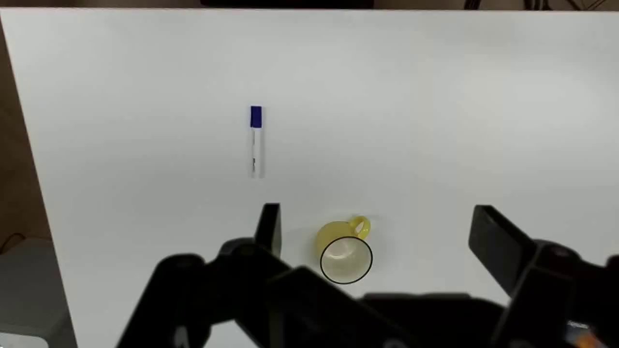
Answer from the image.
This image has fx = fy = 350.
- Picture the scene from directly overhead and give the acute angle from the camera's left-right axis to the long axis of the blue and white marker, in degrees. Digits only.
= 88
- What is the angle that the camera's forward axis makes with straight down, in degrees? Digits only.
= 17
